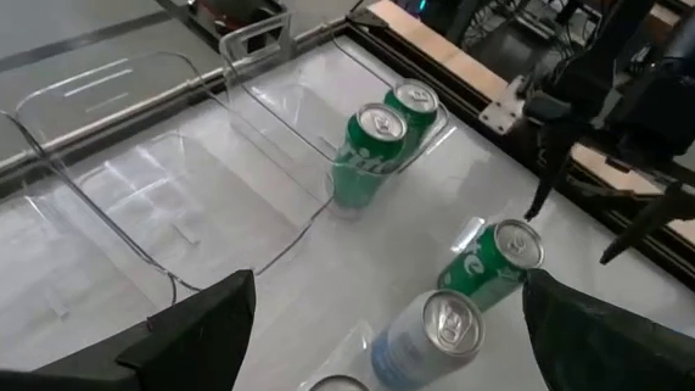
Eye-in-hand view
Quick check: if the gripper pushes 90 millimeters straight ahead, do the fingertips go beyond the silver-topped can located at (429, 342)?
no
State whether the gripper appears to the left or right of the green can located at (482, 274) in the photo.
left
To line up sideways with the silver-topped can located at (429, 342), should the gripper move to the left or to the right?
right
From the green can located at (482, 274), is the silver-topped can located at (429, 342) down or up in the frame?
down
